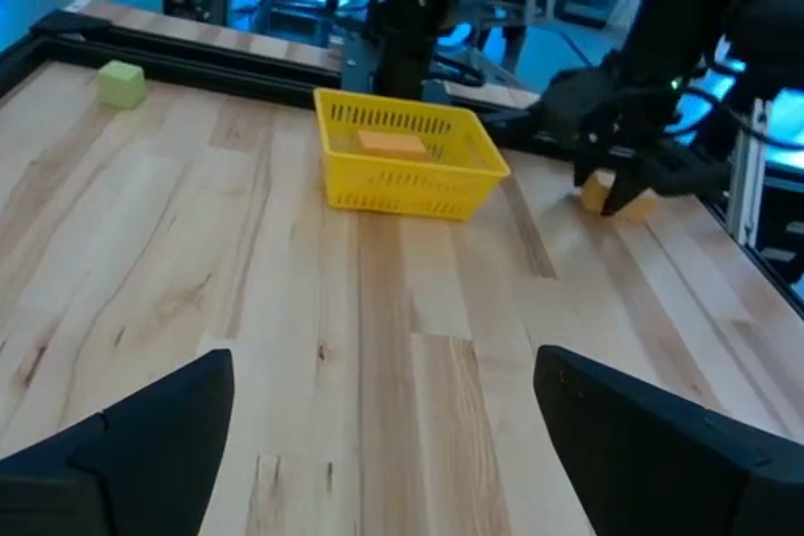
What's the left-right and up-down distance between where the gripper is pointing and the green block @ (121, 76) in mm? Leave out the unit. Positive means right and down.
[-207, -78]

camera to the green block @ (121, 76) distance pls
(Unit: mm) Leave out the unit.
449

Is the small orange block @ (383, 144) still farther away than 230 mm along the line the tool tip is pointing? Reply YES or NO.
YES

right shift needed to reach the yellow bin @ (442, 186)? Reply YES or NO.
YES

Robot self-check: advance 550 mm in gripper direction; still short of the yellow bin? Reply YES or NO.
NO

